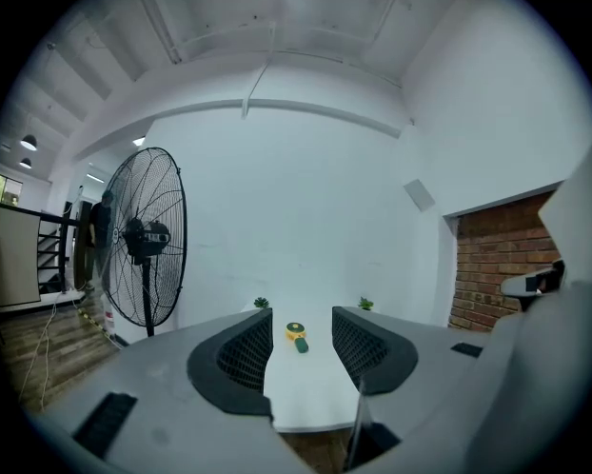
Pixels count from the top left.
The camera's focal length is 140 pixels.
Of point (216,273) and point (225,129), the more distant from the viewpoint is point (225,129).
Of point (312,321) and point (264,255), the more distant from the viewpoint is point (264,255).
Of point (378,191) and point (349,333), the more distant from the viewpoint is point (378,191).
The distance between the lens and point (367,359) is 6.3 centimeters.
Straight-line distance, point (378,191) to point (264,255): 79.7 centimeters.
The estimated distance from point (312,321) to point (216,273) is 54.5 centimeters.
